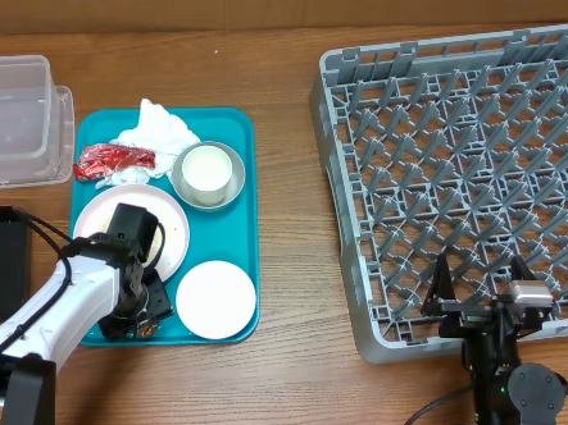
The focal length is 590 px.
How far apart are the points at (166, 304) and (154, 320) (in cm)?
3.0
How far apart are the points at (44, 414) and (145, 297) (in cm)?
33.6
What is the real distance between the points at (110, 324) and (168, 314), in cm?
8.0
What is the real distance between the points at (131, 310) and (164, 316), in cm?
7.4
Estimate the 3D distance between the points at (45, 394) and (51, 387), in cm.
1.1
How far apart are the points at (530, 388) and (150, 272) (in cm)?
48.7
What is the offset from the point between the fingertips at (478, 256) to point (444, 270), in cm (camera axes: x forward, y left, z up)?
-2.6, 5.3, -1.6
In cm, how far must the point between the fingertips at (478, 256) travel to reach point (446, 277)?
6.7
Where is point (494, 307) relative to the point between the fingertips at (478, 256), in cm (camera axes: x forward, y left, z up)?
-6.1, 0.7, -5.7
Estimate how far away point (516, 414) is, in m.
0.591
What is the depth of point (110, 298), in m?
0.608
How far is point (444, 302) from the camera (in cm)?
68.9
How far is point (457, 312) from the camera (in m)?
0.685
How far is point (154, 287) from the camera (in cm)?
81.2
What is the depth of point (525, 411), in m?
0.579
